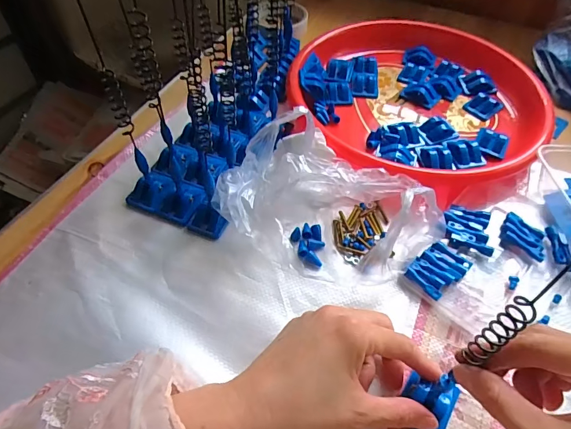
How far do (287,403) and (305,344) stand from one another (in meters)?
0.036

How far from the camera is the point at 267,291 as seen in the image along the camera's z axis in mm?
333

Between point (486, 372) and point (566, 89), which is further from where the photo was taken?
point (566, 89)

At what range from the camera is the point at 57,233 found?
36.0 cm

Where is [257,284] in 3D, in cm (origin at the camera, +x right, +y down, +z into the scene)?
(-2.4, 6.0, 33.7)

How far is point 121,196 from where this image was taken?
0.390 metres

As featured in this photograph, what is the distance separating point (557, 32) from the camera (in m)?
0.543

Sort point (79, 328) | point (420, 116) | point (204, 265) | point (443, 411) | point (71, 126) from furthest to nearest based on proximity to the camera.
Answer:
point (71, 126), point (420, 116), point (204, 265), point (79, 328), point (443, 411)

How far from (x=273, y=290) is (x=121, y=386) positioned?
0.151 m

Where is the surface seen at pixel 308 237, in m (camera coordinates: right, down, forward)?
(0.021, 0.021, 0.365)

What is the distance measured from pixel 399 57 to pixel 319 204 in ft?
0.978

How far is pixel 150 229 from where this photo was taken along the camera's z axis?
0.370 m

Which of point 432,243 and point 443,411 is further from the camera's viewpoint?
point 432,243

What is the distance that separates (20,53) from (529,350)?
1.295 meters

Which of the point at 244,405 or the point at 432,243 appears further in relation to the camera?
the point at 432,243

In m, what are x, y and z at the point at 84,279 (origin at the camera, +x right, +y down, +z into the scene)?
(-0.169, 0.055, 0.330)

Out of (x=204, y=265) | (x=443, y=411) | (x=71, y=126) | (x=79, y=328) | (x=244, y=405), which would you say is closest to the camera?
(x=244, y=405)

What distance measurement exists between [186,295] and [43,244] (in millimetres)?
143

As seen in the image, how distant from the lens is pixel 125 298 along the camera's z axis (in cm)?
32.2

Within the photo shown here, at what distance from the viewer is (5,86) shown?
103.8cm

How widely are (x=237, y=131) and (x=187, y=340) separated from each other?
9.60 inches

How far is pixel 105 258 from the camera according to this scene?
1.135 feet

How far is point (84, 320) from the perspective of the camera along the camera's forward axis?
0.998 ft
